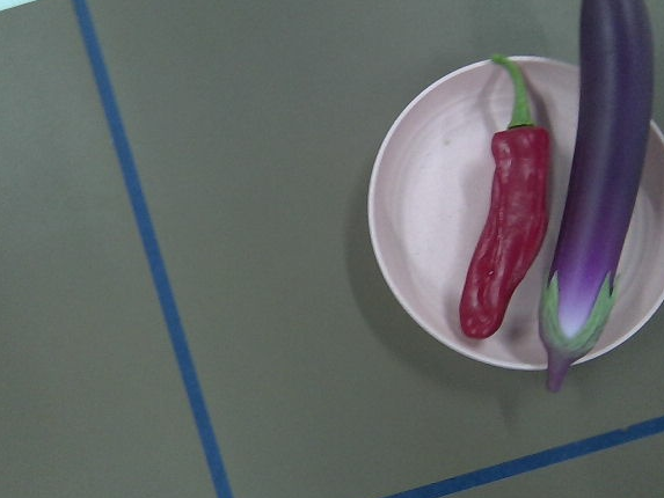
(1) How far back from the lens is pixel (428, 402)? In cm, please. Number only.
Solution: 35.8
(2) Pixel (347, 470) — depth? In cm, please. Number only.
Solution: 35.8
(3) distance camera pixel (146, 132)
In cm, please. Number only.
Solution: 37.3
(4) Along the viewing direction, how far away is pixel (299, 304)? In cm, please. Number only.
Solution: 36.4
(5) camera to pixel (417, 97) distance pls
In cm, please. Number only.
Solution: 34.0
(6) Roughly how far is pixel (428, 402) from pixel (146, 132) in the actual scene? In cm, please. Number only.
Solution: 26.5
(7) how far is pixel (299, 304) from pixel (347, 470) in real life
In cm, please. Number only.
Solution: 11.5
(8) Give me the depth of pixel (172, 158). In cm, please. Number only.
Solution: 37.1
